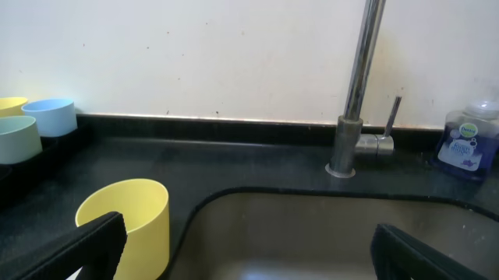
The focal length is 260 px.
Which of left or right would make the claim 'the yellow plastic cup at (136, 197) isn't on the gripper's ___' a lie, judging by the camera view?
=> left
If the image were flipped so that up becomes down, which side of the faucet would the yellow plastic cup be on, left or right?
=> left
Would a stick that only spans the distance from the camera to the faucet be long enough to touch the yellow plastic cup from the camera?
=> yes
Panning which way, right or left, would bring the faucet through the centre of the view before it exits?
=> right
